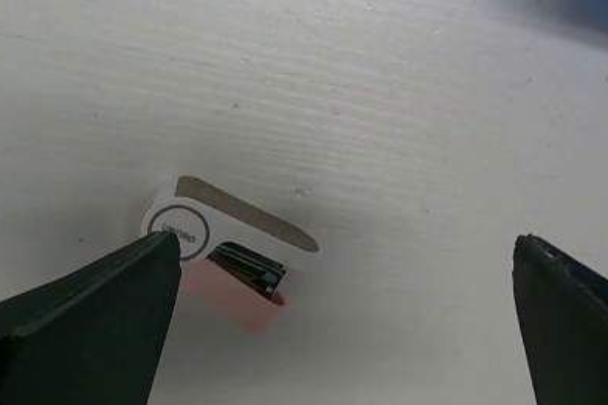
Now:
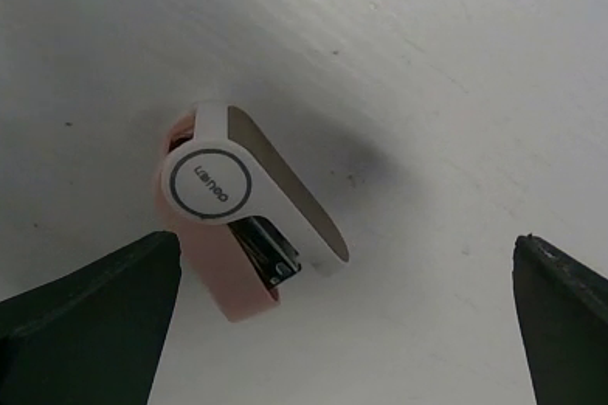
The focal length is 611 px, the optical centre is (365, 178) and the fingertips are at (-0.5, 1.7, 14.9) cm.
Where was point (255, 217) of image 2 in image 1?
[223, 244]
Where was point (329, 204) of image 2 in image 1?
[290, 216]
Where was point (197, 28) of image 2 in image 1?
[132, 133]
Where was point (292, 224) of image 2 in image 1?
[254, 239]
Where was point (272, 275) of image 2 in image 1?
[265, 285]
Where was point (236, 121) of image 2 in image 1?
[184, 184]
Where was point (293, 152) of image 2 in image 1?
[245, 190]
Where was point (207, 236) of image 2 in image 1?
[195, 273]
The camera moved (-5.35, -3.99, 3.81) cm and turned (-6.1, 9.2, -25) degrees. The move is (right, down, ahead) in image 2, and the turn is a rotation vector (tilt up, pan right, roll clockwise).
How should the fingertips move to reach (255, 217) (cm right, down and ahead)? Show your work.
Same point in image 1: (223, 244)
Lens distortion: small
With the camera's turn undone = (223, 244) rotated by (6.1, -9.2, 25) degrees = (116, 91)
Disparity in x = 116 - 255 = -139 px
Pixels from centre = 116 - 365 = -249 px
Depth = (focal length * move right - pixels from centre * move ahead) / disparity = (611 * (-5.35) - (-249) * 3.81) / (-139) = (-3268.85 - (-948.69)) / (-139) = -2320.16 / (-139) = 16.7 cm
Right of the camera = (x - centre x) * depth / focal length = (255 - 365) * 16.7 / 611 = -3.0 cm
Down from the camera = (y - centre y) * depth / focal length = (217 - 178) * 16.7 / 611 = 1.1 cm
From the fingertips = (right, down, depth) - fingertips = (-3.0, 1.1, 16.7) - (-0.5, 1.7, 14.9) = (-2.5, -0.6, 1.8) cm
Between the fingers? no
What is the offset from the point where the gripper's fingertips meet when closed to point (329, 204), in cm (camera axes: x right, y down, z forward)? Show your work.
Same point in image 1: (290, 216)
Lens distortion: small
With the camera's turn undone = (290, 216) rotated by (6.1, -9.2, 25) degrees = (195, 95)
Disparity in x = 195 - 329 = -134 px
Pixels from centre = 195 - 365 = -170 px
Depth = (focal length * move right - pixels from centre * move ahead) / disparity = (611 * (-5.35) - (-170) * 3.81) / (-134) = (-3268.85 - (-647.7)) / (-134) = -2621.15 / (-134) = 19.6 cm
Right of the camera = (x - centre x) * depth / focal length = (329 - 365) * 19.6 / 611 = -1.2 cm
Down from the camera = (y - centre y) * depth / focal length = (204 - 178) * 19.6 / 611 = 0.8 cm
From the fingertips = (right, down, depth) - fingertips = (-1.2, 0.8, 19.6) - (-0.5, 1.7, 14.9) = (-0.7, -0.9, 4.7) cm
Between the fingers? no
